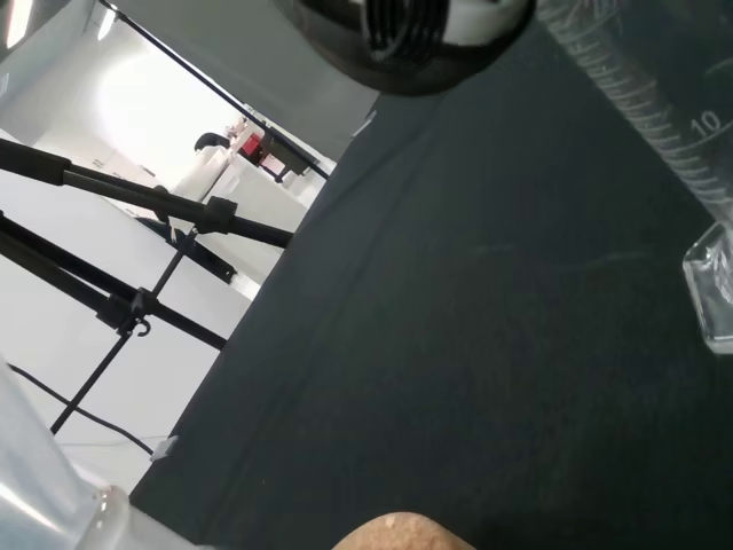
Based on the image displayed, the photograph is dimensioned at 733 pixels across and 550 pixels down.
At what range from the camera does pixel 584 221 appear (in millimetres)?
246

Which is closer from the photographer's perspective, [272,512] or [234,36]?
[272,512]

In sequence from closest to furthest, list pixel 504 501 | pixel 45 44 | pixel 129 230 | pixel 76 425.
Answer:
1. pixel 504 501
2. pixel 76 425
3. pixel 129 230
4. pixel 45 44

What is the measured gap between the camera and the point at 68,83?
7.030 metres

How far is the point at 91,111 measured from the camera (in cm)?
710.8

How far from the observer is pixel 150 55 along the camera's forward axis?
23.557 ft

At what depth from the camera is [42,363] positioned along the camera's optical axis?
1929 mm

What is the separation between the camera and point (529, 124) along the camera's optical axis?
35.5 centimetres

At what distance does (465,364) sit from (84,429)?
6.110 ft

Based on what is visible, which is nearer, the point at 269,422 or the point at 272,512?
the point at 272,512

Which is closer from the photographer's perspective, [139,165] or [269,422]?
[269,422]

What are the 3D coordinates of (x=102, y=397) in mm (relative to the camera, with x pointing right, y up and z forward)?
(-775, -351, 2045)

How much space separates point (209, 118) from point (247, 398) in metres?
7.272

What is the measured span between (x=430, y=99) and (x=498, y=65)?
4.79 inches

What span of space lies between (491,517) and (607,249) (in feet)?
0.302

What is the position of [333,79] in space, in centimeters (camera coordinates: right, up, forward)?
(-9.7, 53.2, 189.6)

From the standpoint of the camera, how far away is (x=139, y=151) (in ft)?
23.785

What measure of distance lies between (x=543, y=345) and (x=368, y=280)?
20.4cm

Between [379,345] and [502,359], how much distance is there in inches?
4.22

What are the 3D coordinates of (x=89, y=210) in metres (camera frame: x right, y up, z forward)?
(-0.881, 0.208, 2.222)

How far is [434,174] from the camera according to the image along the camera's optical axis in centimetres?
43.9

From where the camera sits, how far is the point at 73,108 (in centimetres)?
706.3

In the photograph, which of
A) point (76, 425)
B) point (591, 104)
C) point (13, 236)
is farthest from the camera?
point (76, 425)
